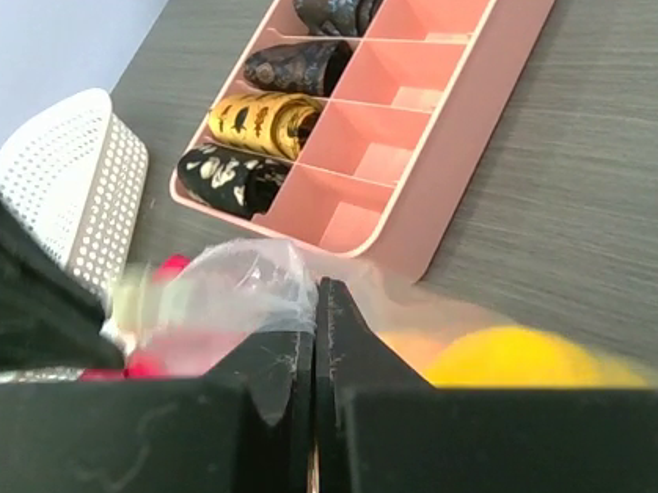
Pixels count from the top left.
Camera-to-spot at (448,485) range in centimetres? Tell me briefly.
Estimated at 3.2 cm.
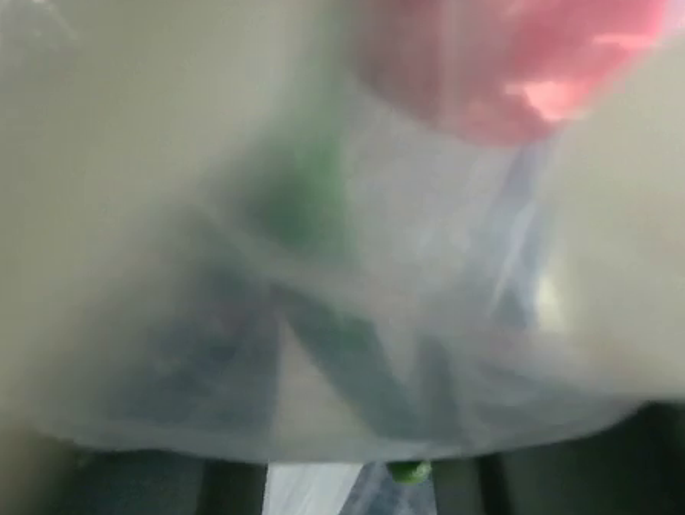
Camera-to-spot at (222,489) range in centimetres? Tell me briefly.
Estimated at 8.0 cm.
